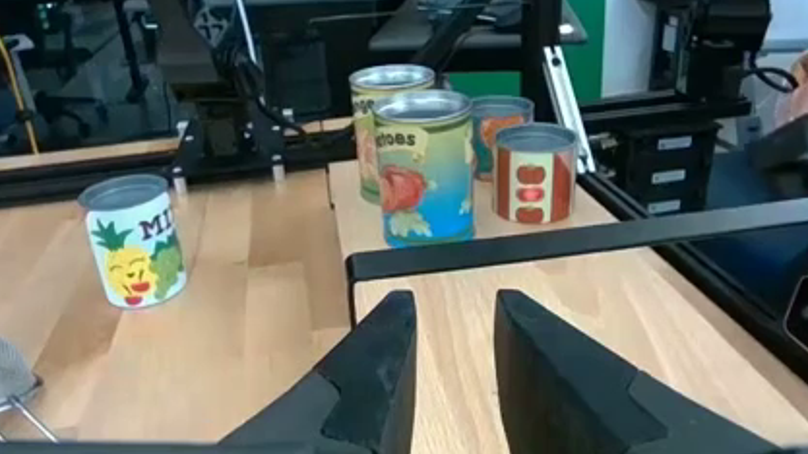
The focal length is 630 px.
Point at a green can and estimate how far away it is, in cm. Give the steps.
Position in the image: (423, 123)
Opposite edges: (378, 170), (473, 164)
Size in pixels = √((473 - 378)² + (170 - 164)²) = 95 px
Physical size ≈ 6.5 cm
Depth = focal length · physical size / size in pixels = 630 · 6.5 / 95 = 43.1 cm
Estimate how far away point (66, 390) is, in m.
0.399
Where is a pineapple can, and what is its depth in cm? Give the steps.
Position in the image: (130, 224)
Opposite edges: (120, 177), (148, 306)
Size in pixels = √((148 - 120)² + (306 - 177)²) = 132 px
Physical size ≈ 10.2 cm
Depth = focal length · physical size / size in pixels = 630 · 10.2 / 132 = 48.7 cm
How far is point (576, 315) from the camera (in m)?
0.364
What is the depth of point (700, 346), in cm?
33.2
